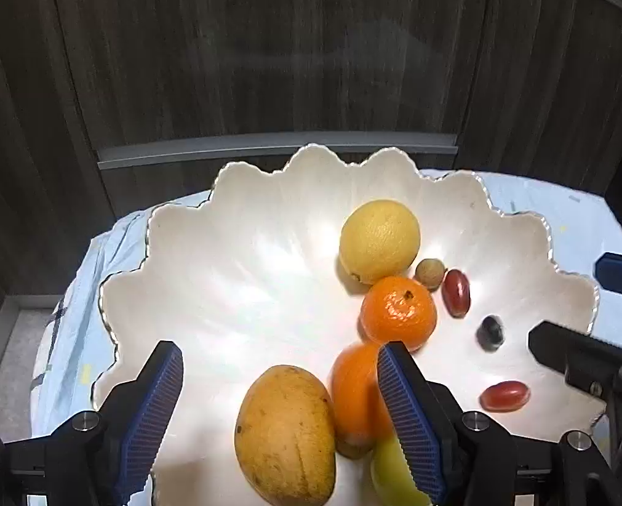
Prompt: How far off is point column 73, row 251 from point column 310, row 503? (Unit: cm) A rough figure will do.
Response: approximately 69 cm

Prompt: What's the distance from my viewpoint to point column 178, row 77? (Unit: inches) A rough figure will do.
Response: approximately 18 in

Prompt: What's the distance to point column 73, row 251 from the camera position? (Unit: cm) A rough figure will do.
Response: approximately 64 cm

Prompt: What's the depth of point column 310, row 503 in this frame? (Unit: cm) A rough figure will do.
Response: approximately 14 cm

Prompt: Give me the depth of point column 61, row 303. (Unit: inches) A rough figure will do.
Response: approximately 10 in

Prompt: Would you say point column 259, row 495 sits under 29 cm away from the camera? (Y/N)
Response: Y

